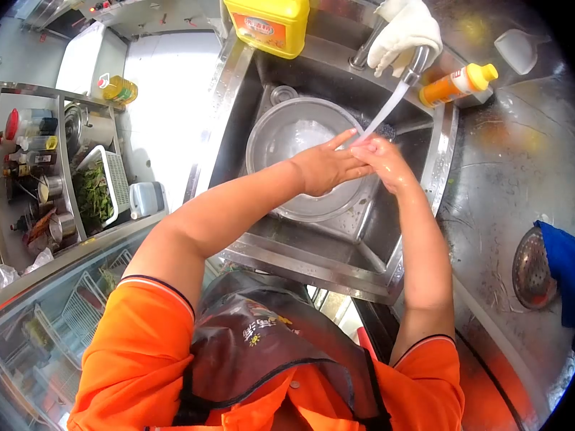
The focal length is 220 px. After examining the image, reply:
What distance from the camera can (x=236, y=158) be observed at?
0.610m

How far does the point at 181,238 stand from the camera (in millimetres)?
230

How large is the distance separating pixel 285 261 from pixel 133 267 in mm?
333

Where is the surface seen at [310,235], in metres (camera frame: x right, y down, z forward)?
(0.076, 0.065, 0.709)

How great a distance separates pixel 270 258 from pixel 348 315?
3.754 feet

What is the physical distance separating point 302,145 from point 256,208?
41.2 cm

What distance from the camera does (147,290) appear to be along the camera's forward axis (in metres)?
0.171

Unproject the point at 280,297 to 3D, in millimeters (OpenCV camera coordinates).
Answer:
(-12, 154, 396)

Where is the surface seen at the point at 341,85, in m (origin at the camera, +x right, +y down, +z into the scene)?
(0.150, -0.346, 0.501)

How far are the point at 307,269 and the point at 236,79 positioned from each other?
0.452 meters

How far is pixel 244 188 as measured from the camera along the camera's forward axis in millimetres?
304

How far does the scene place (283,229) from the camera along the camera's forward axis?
0.712 meters

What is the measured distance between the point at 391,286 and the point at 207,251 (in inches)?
17.67

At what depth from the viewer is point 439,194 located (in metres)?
0.442

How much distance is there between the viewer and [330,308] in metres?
1.303

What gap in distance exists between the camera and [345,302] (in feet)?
4.304

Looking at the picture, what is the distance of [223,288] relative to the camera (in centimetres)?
65.1
